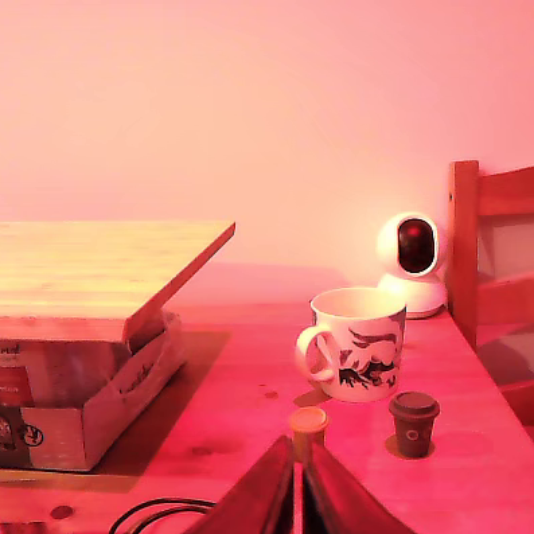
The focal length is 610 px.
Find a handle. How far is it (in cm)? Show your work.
Position in the image: (327, 375)
Endpoints: (317, 326), (317, 379)
Span in pixels = 379 - 326 = 53 px
Real span ~ 5.0 cm
Depth = focal length * real span / span in pixels = 610 * 5.0 / 53 = 57.5 cm
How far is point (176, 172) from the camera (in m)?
0.777
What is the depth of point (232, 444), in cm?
48.2
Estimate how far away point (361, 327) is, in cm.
52.0
